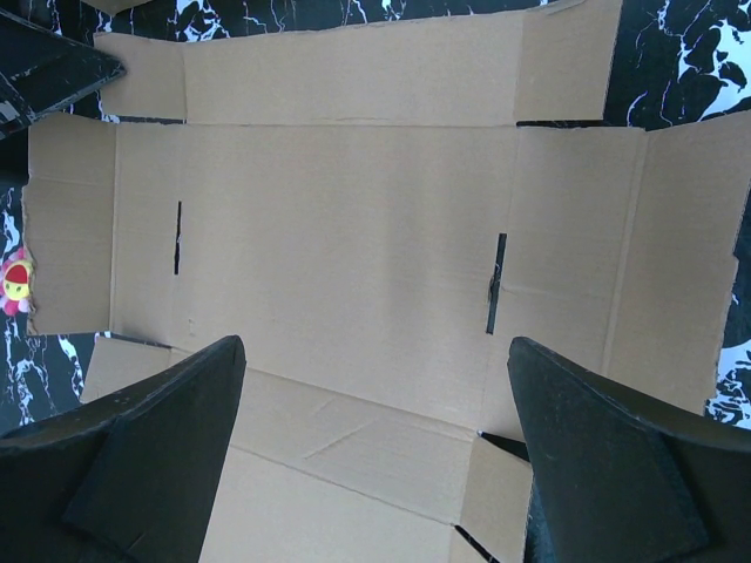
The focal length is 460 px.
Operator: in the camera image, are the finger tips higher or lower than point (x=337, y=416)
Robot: The finger tips are higher in the camera image.
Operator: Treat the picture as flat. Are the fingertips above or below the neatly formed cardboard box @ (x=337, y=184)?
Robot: In the picture, the fingertips are below the neatly formed cardboard box @ (x=337, y=184).
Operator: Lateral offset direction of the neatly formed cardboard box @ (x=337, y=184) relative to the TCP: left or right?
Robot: The answer is left.
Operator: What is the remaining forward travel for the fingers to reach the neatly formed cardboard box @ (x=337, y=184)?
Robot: 17.0 cm from the fingertips.
